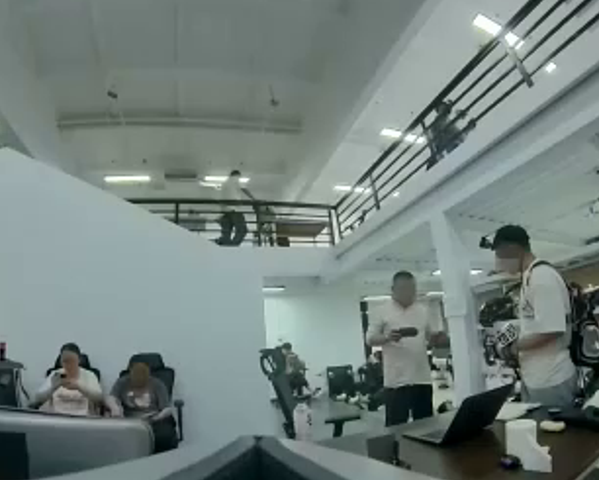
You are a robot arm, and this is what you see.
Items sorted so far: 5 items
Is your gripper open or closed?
I can't tell, because my gripper's jaws aren't clearly visible in this view.
Say the depth of the table @ column 486, row 475.
56 centimetres.
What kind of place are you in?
An open office or workshop with an upper level
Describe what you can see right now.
I see a bright indoor space with two people standing near a desk with an open laptop, two people sitting in chairs on the left, and a railed upper level above.
Which is at a greater distance from the camera, the surface at column 81, row 69 or the surface at column 296, row 122?
The surface at column 296, row 122.
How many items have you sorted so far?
I have sorted 5 items so far.
